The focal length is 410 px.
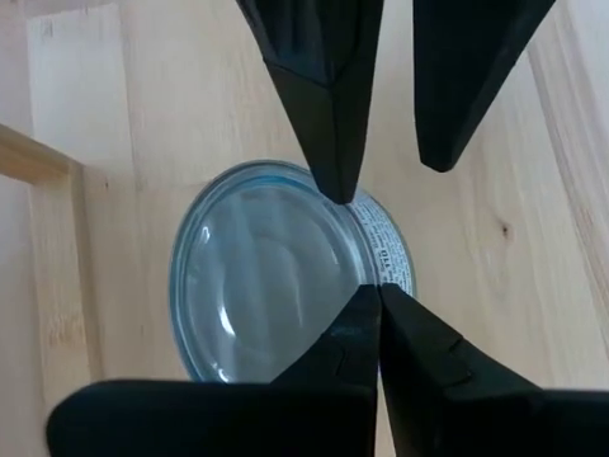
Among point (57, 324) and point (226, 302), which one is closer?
point (226, 302)

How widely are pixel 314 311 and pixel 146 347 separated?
0.307ft

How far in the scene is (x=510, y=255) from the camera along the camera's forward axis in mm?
168

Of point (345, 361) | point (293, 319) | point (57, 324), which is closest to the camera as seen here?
point (345, 361)

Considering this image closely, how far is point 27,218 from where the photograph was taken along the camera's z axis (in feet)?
0.630

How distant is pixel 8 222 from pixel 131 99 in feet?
0.255

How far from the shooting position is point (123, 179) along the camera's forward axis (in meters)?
0.191

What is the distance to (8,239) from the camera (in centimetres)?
19.1

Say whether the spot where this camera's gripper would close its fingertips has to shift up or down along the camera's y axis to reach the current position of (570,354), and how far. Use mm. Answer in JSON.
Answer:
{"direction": "down", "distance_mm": 32}

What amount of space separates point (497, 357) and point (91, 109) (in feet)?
0.695

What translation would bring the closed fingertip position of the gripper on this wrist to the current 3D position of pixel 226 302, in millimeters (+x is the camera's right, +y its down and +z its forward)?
(-43, 4, 25)

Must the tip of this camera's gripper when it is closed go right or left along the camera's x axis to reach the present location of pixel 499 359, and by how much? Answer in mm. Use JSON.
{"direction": "right", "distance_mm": 62}

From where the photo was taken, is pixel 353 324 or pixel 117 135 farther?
pixel 117 135

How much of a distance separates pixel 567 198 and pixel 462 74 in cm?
9.4

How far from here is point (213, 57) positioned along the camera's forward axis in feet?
0.644

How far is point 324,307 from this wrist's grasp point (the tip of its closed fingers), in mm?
17

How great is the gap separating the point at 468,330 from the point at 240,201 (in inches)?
4.22

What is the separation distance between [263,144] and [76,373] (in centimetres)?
12.6

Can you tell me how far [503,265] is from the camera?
0.551 feet

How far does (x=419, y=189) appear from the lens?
0.580ft

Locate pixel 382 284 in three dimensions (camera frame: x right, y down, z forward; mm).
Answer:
(21, 15, 107)

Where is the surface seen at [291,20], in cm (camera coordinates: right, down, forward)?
(-0.3, -4.1, 8.2)

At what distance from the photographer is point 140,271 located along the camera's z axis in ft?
0.602

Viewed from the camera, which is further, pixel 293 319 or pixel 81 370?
pixel 81 370

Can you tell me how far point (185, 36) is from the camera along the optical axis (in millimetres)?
200

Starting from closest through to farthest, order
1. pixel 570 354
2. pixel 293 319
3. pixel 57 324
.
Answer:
pixel 293 319 < pixel 570 354 < pixel 57 324

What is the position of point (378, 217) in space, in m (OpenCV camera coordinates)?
(0.022, -0.003, 0.121)
